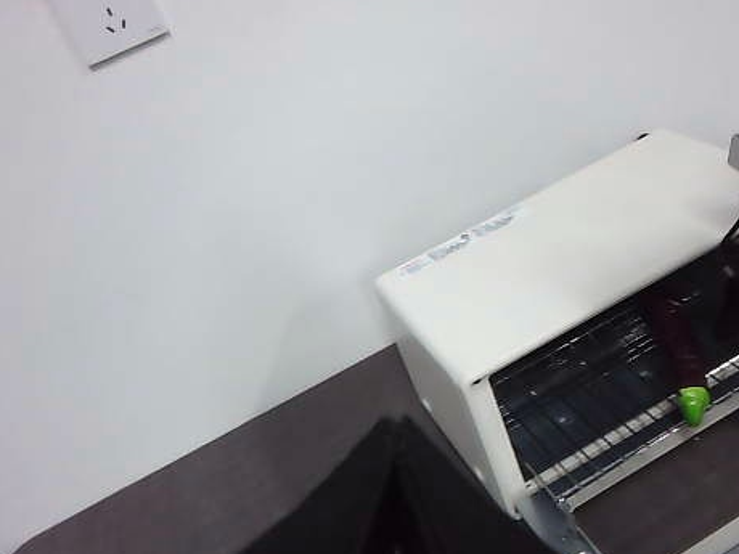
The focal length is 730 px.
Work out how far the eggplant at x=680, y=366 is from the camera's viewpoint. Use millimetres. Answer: 628 mm
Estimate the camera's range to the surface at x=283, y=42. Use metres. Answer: 0.780 m
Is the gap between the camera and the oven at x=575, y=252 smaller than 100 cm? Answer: yes
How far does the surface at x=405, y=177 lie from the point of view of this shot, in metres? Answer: 0.890 m
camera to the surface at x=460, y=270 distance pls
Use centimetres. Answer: 69.8 cm
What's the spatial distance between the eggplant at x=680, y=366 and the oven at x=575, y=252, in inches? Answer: 5.3 in
